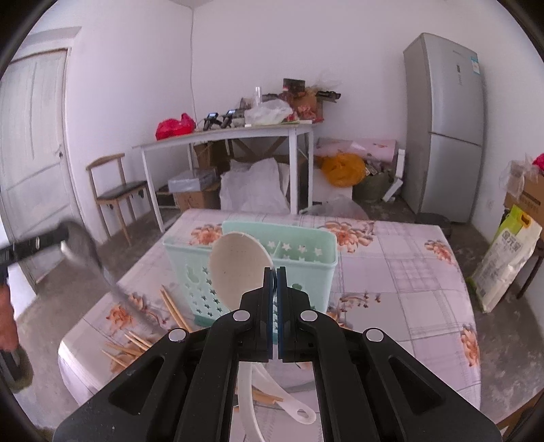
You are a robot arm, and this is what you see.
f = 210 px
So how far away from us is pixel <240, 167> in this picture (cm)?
158 cm
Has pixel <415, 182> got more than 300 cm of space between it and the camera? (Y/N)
N
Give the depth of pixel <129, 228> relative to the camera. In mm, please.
1549 mm
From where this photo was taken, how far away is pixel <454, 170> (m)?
1.15 m
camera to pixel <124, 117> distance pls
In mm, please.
1362 mm
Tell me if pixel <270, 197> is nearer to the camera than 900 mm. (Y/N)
N
